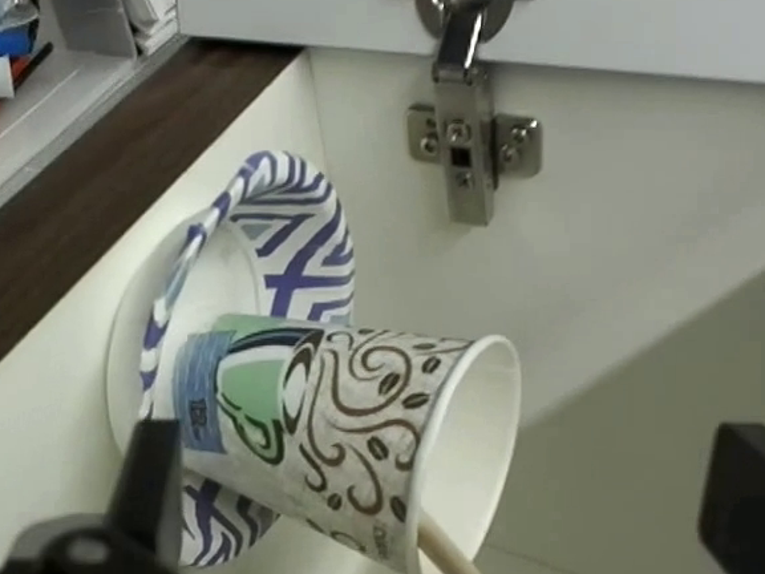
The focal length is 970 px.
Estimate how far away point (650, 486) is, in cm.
47.3
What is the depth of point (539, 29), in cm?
34.1
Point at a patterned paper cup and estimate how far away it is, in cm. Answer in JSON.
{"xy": [348, 423], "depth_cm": 30.7}
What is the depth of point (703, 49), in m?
0.318
